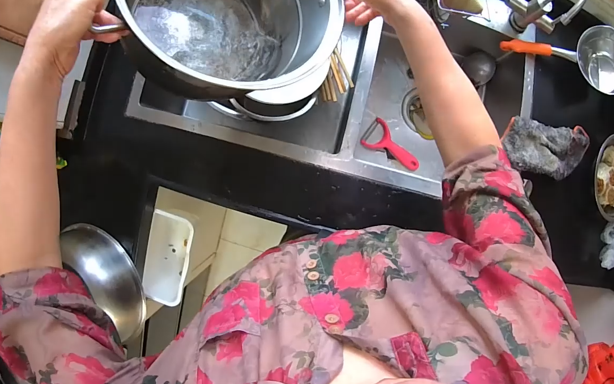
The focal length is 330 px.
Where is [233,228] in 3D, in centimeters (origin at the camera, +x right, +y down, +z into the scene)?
(-32.7, 16.7, 142.7)

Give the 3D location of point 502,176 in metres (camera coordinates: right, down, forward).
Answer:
(0.207, -0.011, 0.302)

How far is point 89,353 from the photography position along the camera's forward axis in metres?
0.200

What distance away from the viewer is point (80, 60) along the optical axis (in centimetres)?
48.9

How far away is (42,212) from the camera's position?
0.707 ft

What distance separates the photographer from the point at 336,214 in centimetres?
55.6

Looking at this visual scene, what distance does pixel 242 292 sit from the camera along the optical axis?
1.027 feet

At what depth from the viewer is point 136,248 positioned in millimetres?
583

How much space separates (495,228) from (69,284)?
400 millimetres

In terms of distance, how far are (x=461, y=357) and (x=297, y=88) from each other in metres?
0.502

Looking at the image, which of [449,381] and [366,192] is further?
[366,192]

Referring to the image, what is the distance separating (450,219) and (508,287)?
0.144 meters

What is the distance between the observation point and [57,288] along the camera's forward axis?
0.726ft

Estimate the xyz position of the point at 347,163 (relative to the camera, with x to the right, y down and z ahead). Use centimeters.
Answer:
(6.8, -4.7, 54.4)

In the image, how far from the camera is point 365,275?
314mm

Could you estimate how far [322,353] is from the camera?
0.248 m

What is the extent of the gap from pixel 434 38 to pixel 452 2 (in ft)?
0.520

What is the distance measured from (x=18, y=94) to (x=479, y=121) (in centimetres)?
45.3

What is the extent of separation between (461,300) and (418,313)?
0.118 feet
